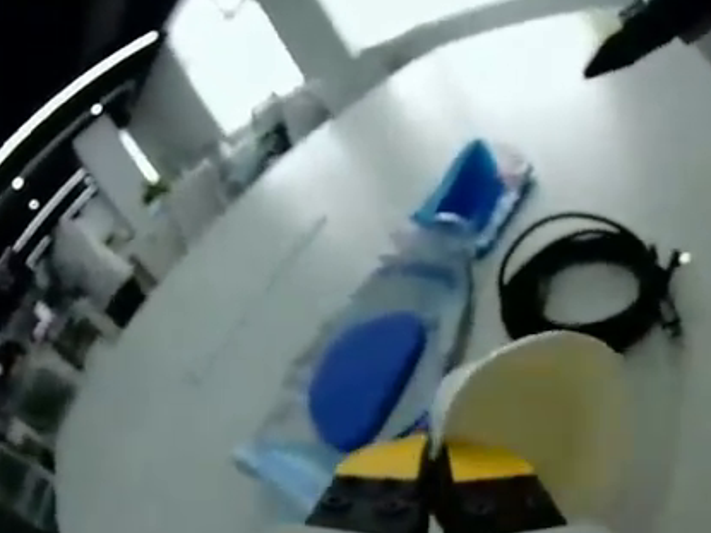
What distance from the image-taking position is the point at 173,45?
344.5cm

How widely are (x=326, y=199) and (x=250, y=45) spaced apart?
10.918 ft

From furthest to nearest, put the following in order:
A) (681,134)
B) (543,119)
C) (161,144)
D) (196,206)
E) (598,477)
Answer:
(161,144) → (196,206) → (543,119) → (681,134) → (598,477)

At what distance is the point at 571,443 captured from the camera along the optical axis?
0.281 ft

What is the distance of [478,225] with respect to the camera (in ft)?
0.969

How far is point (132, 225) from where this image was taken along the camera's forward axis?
453.0cm

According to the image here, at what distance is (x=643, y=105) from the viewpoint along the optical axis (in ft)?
1.026

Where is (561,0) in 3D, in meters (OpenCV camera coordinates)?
(1.055, -1.564, 1.425)

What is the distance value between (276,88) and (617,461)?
3758 mm

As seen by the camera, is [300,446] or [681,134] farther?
[681,134]

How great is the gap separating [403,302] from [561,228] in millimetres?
138

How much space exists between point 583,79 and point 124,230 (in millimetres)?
5676

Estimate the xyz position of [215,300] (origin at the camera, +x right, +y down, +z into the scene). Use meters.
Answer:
(-0.219, 0.049, 0.534)

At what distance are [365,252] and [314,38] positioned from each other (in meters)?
2.862

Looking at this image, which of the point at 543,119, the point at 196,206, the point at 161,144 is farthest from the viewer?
the point at 161,144

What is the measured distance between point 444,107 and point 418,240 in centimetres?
47.7

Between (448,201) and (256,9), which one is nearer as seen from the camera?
(448,201)

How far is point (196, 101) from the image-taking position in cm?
396.1

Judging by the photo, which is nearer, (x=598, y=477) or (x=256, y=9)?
(x=598, y=477)

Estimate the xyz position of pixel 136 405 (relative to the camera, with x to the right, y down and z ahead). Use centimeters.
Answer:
(-34.3, 19.6, 45.0)

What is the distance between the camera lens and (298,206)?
0.638m

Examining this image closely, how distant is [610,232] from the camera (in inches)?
7.91

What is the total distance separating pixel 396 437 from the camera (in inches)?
7.52
